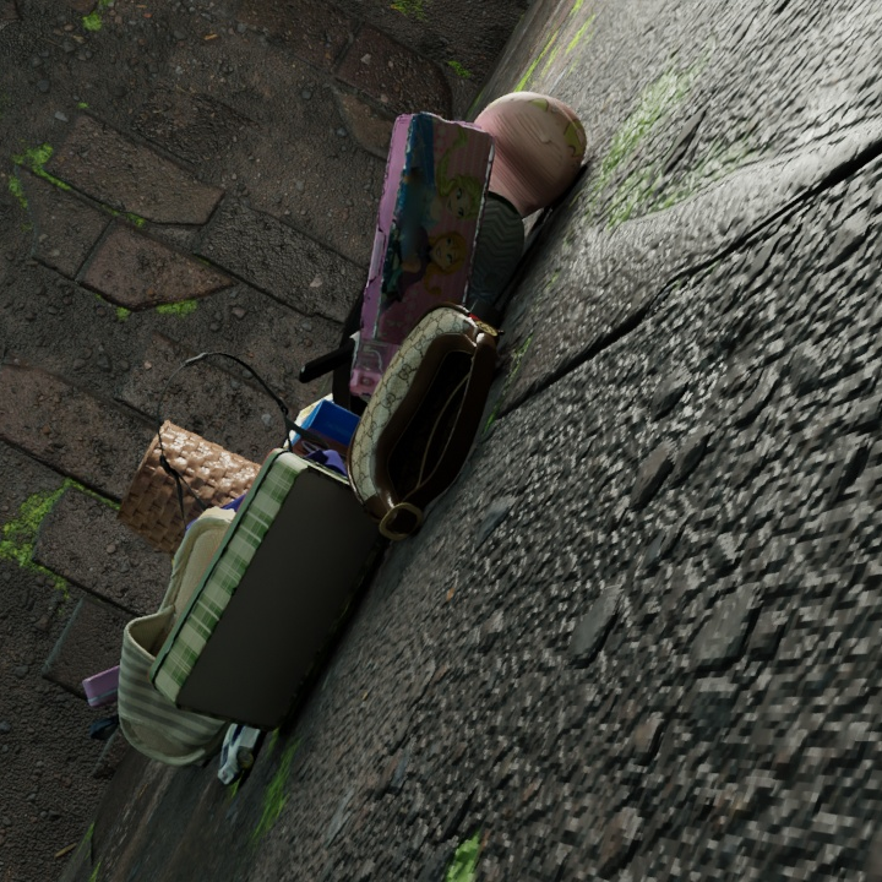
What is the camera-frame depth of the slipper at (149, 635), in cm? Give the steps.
Edges: (194, 520), (186, 766)
Physical size across the view ≈ 20.5 cm
Apparent size = √((194 - 186)² + (766 - 520)²) = 246 px
Focal length ≈ 1120 px
Depth = focal length × physical size / apparent size = 1120 × 20.5 / 246 = 93.3 cm
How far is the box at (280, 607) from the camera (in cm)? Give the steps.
Edges: (339, 475), (207, 716)
Physical size across the view ≈ 20.8 cm
Apparent size = √((339 - 207)² + (716 - 475)²) = 275 px
Depth = focal length × physical size / apparent size = 1120 × 20.8 / 275 = 84.7 cm
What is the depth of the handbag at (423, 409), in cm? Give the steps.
Edges: (491, 326), (378, 529)
Physical size across the view ≈ 16.3 cm
Apparent size = √((491 - 378)² + (529 - 326)²) = 232 px
Depth = focal length × physical size / apparent size = 1120 × 16.3 / 232 = 78.7 cm
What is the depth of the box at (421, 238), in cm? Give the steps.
Edges: (419, 112), (367, 396)
Physical size across the view ≈ 22.8 cm
Apparent size = √((419 - 367)² + (396 - 112)²) = 289 px
Depth = focal length × physical size / apparent size = 1120 × 22.8 / 289 = 88.4 cm
